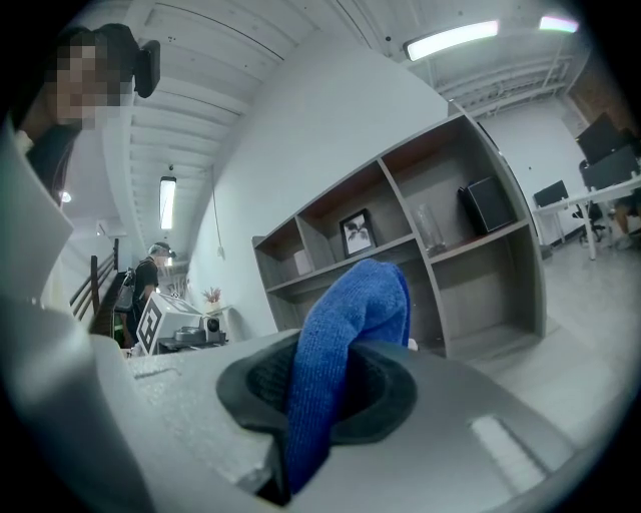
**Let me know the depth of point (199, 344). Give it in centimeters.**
14.2cm

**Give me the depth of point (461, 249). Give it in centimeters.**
24.7cm

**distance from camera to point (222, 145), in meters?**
1.424m

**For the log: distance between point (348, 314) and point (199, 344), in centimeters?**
19.3cm

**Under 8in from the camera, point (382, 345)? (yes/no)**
Yes

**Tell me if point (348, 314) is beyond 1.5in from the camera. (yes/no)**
Yes

